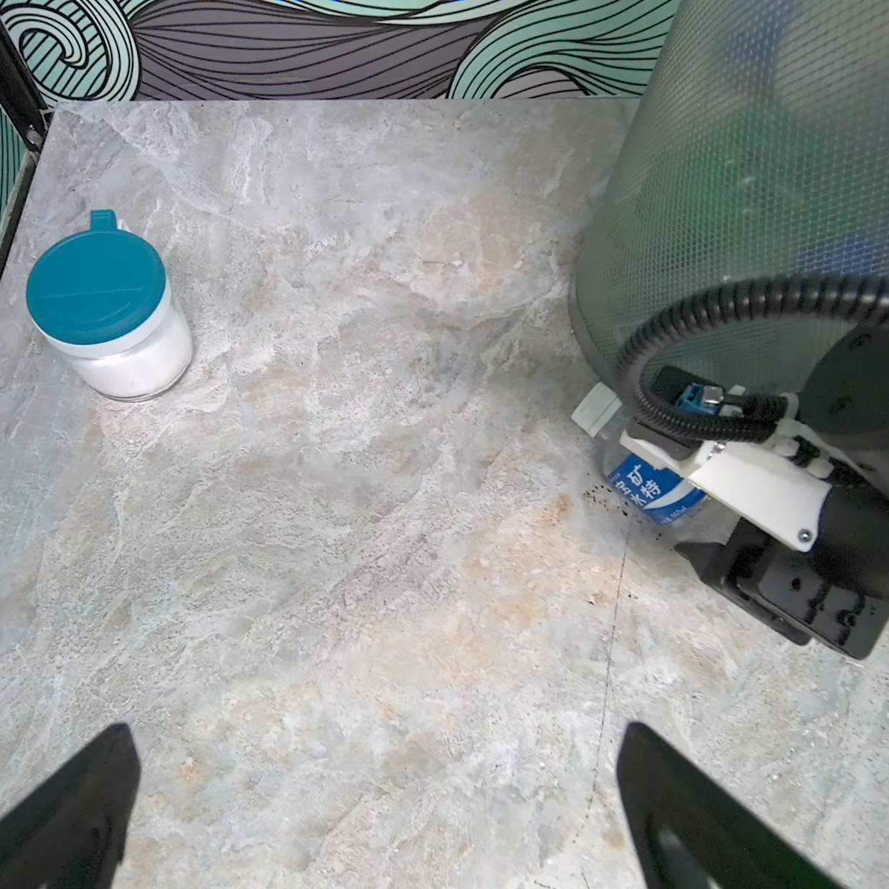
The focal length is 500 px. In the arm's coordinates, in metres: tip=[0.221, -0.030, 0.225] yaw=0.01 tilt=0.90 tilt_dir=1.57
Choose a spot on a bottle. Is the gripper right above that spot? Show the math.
Bottle: at (646, 490)
Going straight down, the gripper lands at: (371, 717)
Error right in the picture ≈ 0.180 m
Error up in the picture ≈ 0.123 m
Picture right, in the arm's axes = (cos(yaw), sin(yaw)) = (cos(0.01), sin(0.01)) = (1.000, 0.010)
Picture up, in the arm's axes = (-sin(yaw), cos(yaw)) = (-0.010, 1.000)
Move = error right × picture right + error up × picture up = 0.180 × (1.000, 0.010) + 0.123 × (-0.010, 1.000) = (0.179, 0.125) m
New position = tip + move = (0.221, -0.030) + (0.179, 0.125) = (0.400, 0.095) m
Distance to move = √(0.179² + 0.125²) = 0.218 m
Lined up (within 0.02 m)? 0.218 ≥ 0.02, so no
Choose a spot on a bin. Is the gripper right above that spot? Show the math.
Bin: at (793, 193)
Going straight down, the gripper lands at: (371, 717)
Error right in the picture ≈ 0.196 m
Error up in the picture ≈ 0.205 m
Picture right, in the arm's axes = (cos(yaw), sin(yaw)) = (cos(0.01), sin(0.01)) = (1.000, 0.010)
Picture up, in the arm's axes = (-sin(yaw), cos(yaw)) = (-0.010, 1.000)
Move = error right × picture right + error up × picture up = 0.196 × (1.000, 0.010) + 0.205 × (-0.010, 1.000) = (0.194, 0.207) m
New position = tip + move = (0.221, -0.030) + (0.194, 0.207) = (0.415, 0.177) m
Distance to move = √(0.194² + 0.207²) = 0.284 m
Lined up (within 0.02 m)? 0.284 ≥ 0.02, so no
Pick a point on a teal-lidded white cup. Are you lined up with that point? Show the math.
Teal-lidded white cup: at (107, 315)
Going straight down, the gripper lands at: (371, 717)
Error right in the picture ≈ -0.163 m
Error up in the picture ≈ 0.214 m
Picture right, in the arm's axes = (cos(yaw), sin(yaw)) = (cos(0.01), sin(0.01)) = (1.000, 0.010)
Picture up, in the arm's axes = (-sin(yaw), cos(yaw)) = (-0.010, 1.000)
Move = error right × picture right + error up × picture up = -0.163 × (1.000, 0.010) + 0.214 × (-0.010, 1.000) = (-0.165, 0.212) m
New position = tip + move = (0.221, -0.030) + (-0.165, 0.212) = (0.056, 0.182) m
Distance to move = √((-0.165)² + 0.212²) = 0.269 m
Lined up (within 0.02 m)? 0.269 ≥ 0.02, so no
